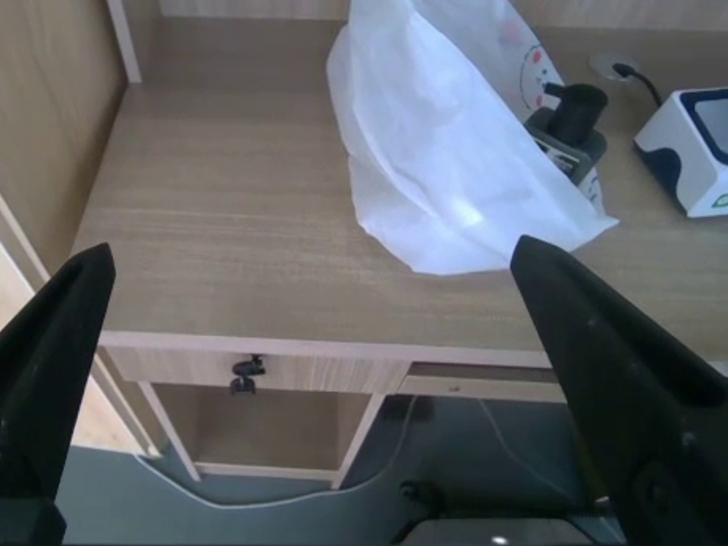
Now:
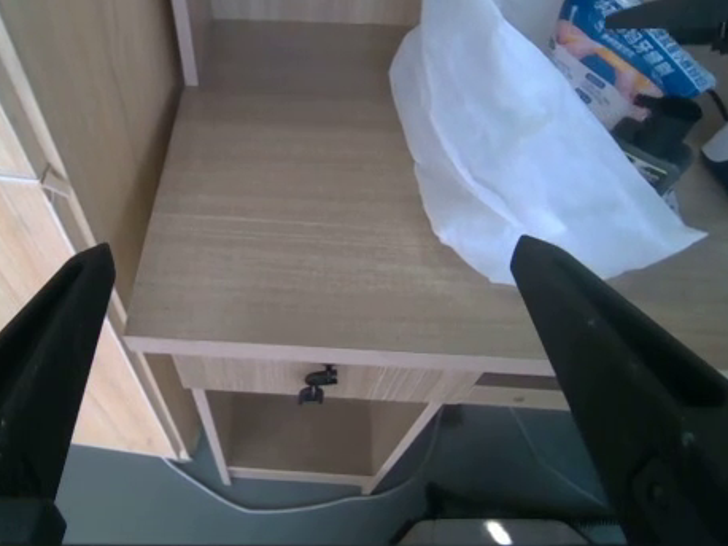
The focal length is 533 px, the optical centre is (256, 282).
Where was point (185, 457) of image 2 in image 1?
[155, 453]
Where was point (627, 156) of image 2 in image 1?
[539, 145]
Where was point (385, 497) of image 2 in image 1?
[354, 491]
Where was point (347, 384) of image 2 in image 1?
[282, 375]
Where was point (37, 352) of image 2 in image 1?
on the gripper
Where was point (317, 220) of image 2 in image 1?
[248, 213]
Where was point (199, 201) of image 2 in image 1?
[133, 195]
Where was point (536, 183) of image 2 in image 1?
[451, 173]
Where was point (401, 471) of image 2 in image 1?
[370, 466]
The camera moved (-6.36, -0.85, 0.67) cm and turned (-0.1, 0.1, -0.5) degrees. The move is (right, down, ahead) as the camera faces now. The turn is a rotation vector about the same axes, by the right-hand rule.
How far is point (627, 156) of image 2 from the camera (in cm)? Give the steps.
Match in image 1: (539, 145)
Lens distortion: small
Without the rotation = (539, 145) rotated by (0.1, -0.1, 0.5) degrees = (539, 147)
Disparity in x = 539 - 627 = -88 px
Pixels from centre = 539 - 256 = 283 px
Depth = (focal length * move right - pixels from centre * move ahead) / disparity = (533 * (-6.36) - 283 * 0.67) / (-88) = (-3389.88 - 189.61) / (-88) = -3579.49 / (-88) = 40.7 cm
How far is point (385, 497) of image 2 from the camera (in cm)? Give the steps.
Match in image 1: (354, 491)
Lens distortion: small
Without the rotation = (354, 491) rotated by (0.1, -0.1, 0.5) degrees = (351, 491)
Disparity in x = 351 - 385 = -34 px
Pixels from centre = 351 - 256 = 95 px
Depth = (focal length * move right - pixels from centre * move ahead) / disparity = (533 * (-6.36) - 95 * 0.67) / (-34) = (-3389.88 - 63.65) / (-34) = -3453.53 / (-34) = 101.6 cm
